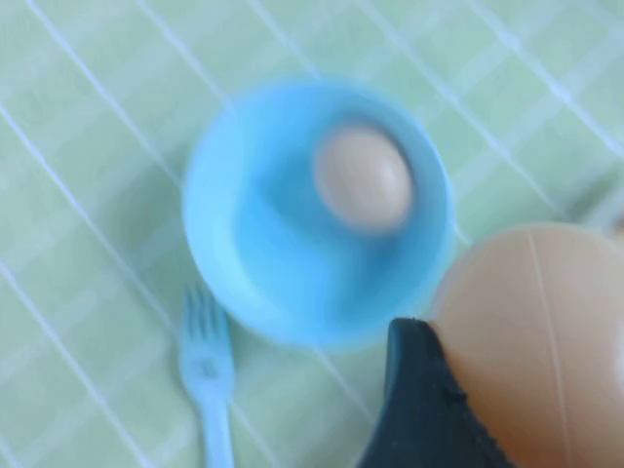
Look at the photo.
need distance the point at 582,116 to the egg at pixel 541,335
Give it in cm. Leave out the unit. 27.2
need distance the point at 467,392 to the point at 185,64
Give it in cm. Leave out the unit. 28.8
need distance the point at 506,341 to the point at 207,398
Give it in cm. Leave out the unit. 21.3
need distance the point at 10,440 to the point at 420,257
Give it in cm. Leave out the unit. 21.7
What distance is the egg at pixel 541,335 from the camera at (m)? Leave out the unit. 0.097
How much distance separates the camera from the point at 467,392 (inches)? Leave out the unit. 4.0
